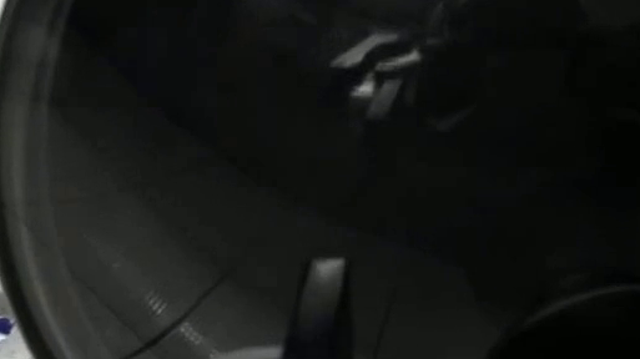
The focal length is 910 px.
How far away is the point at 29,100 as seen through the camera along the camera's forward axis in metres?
0.22

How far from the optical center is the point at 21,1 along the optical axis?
0.646ft

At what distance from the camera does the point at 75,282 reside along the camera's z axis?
0.26 metres

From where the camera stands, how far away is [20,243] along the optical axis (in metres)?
0.23

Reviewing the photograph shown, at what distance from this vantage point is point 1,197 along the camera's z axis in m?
0.23

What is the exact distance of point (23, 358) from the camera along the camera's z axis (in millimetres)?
334

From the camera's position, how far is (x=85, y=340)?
257mm
